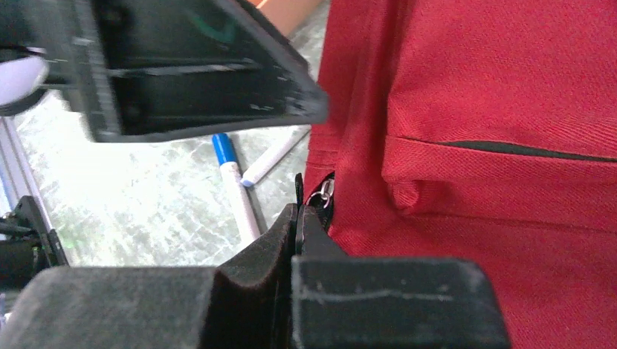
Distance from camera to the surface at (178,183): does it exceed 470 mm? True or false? false
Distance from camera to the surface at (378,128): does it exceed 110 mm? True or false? true
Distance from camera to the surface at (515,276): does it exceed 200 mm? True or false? false
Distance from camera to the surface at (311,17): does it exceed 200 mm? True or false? true
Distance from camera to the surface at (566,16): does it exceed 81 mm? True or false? true
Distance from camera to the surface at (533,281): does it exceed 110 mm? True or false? true
